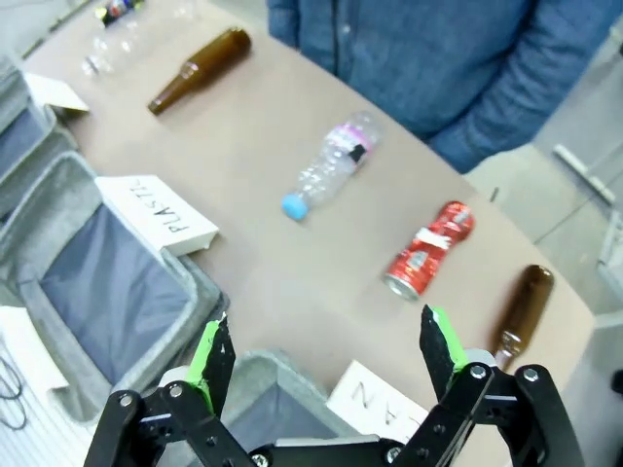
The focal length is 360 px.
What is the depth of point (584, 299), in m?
1.28
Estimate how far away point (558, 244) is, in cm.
135.7
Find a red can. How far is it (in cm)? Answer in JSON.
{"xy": [428, 249], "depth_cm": 40.2}
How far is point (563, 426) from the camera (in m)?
0.07
